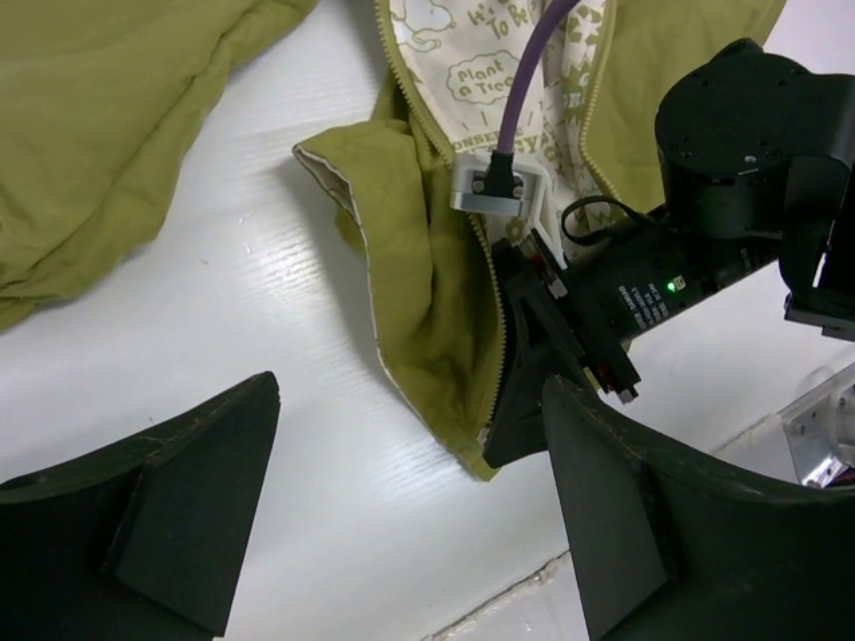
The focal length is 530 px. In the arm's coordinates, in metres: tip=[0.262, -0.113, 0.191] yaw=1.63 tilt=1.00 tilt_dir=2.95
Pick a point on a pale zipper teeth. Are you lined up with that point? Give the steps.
Pale zipper teeth: pixel (381, 27)
Going straight down, the gripper lands at: (309, 374)
Offset right in the image ≈ 0.034 m
Offset up in the image ≈ 0.210 m
Image right, in the arm's axes = (cos(yaw), sin(yaw)) = (cos(1.63), sin(1.63)) = (-0.059, 0.998)
Image up, in the arm's axes = (-sin(yaw), cos(yaw)) = (-0.998, -0.059)
Move = offset right × image right + offset up × image up = 0.034 × (-0.059, 0.998) + 0.210 × (-0.998, -0.059) = (-0.212, 0.022) m
Target = tip + move = (0.262, -0.113) + (-0.212, 0.022) = (0.050, -0.091) m
Length of the move = √((-0.212)² + 0.022²) = 0.213 m
Lined up (within 0.02 m)? 0.213 ≥ 0.02, so no
